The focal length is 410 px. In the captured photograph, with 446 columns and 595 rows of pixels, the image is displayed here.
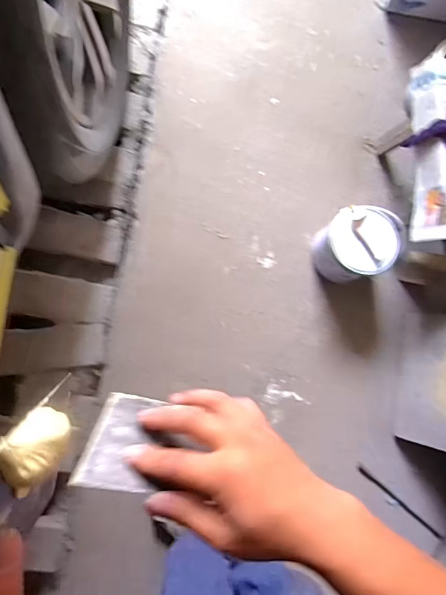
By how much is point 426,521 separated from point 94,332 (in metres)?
0.944

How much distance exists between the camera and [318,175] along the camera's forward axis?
42.82 inches

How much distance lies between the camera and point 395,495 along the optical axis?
1.008m

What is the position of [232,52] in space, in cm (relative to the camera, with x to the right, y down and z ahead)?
(2.5, -63.8, 108.0)

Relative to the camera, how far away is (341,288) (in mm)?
1148

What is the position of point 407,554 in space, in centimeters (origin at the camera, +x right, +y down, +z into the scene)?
(12.5, 17.4, 27.5)

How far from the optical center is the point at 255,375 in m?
1.022

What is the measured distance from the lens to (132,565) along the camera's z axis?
1.017m

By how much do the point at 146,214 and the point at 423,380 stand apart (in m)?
0.794

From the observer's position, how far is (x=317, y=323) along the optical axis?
103.6 centimetres

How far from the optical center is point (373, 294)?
107.0cm

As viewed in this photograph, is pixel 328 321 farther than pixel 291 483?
Yes

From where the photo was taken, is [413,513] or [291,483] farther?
[413,513]

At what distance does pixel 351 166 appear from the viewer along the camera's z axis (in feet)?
3.609

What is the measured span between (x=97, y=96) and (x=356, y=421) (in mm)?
1001

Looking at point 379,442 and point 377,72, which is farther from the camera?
point 377,72

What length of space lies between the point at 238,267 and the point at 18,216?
56.2 cm

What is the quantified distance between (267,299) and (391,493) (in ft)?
1.859

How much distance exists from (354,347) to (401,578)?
2.997 ft

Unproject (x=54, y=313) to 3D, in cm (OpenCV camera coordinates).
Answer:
(-42.3, 4.1, 105.5)

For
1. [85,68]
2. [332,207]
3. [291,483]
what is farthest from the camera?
[332,207]

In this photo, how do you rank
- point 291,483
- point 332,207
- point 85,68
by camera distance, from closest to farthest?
point 291,483
point 85,68
point 332,207

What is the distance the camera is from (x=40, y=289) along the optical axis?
3.440ft
